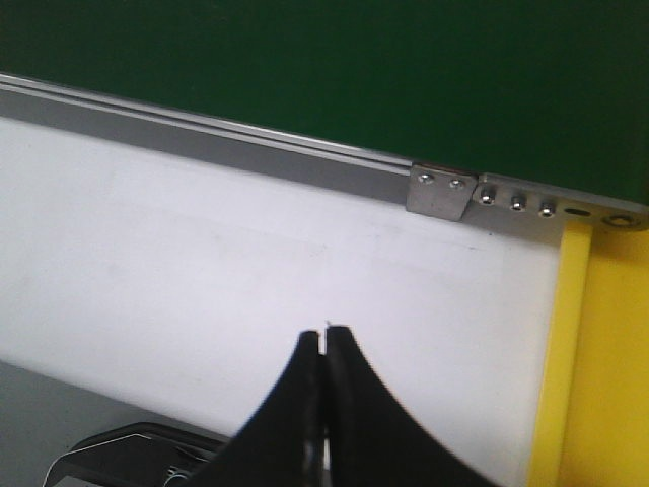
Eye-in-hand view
deeper object, the spot at pixel <514, 361> vs the spot at pixel <388, 472>: the spot at pixel <514, 361>
viewer distance to the spot at pixel <528, 312>: 0.288 m
camera distance difference the spot at pixel <316, 323> vs the spot at pixel <641, 162>: 0.066 m
the spot at pixel <124, 196>/the spot at pixel <335, 112> closer to camera: the spot at pixel <335, 112>
direct distance the spot at pixel <335, 112>–the spot at pixel <514, 361>: 0.170 m
